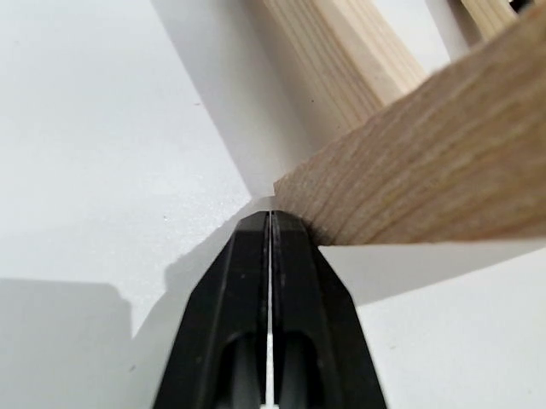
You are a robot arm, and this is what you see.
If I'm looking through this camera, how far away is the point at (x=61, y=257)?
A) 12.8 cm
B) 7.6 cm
B) 7.6 cm
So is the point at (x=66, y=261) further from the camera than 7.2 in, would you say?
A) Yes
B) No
B) No
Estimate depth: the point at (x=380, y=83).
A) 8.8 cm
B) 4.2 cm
A) 8.8 cm
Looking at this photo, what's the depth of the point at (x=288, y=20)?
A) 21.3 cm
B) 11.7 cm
B) 11.7 cm
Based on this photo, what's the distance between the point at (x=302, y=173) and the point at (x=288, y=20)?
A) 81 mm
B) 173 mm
A) 81 mm
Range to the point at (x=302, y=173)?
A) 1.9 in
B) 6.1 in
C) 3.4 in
C) 3.4 in
